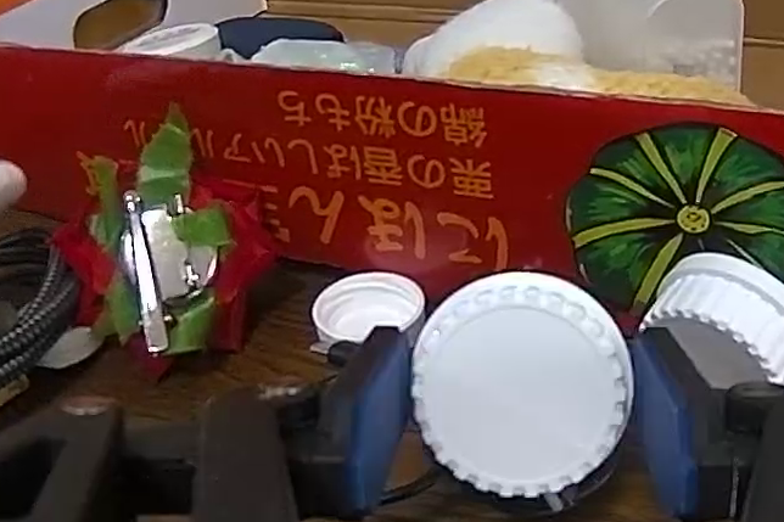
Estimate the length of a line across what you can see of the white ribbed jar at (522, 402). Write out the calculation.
Physical size ≈ 3.3 cm
Edge pixels: (522, 278), (522, 497)
Size in pixels = 497 − 278 = 219 px
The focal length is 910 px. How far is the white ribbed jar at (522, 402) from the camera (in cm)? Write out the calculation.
Depth = focal length × physical size ÷ size in pixels = 910 × 3.3 ÷ 219 = 13.7 cm
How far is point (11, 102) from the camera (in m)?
0.276
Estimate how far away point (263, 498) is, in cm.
7.2
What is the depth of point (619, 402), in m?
0.130
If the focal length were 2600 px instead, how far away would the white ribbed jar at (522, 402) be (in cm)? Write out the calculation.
Depth = focal length × physical size ÷ size in pixels = 2600 × 3.3 ÷ 219 = 39.2 cm
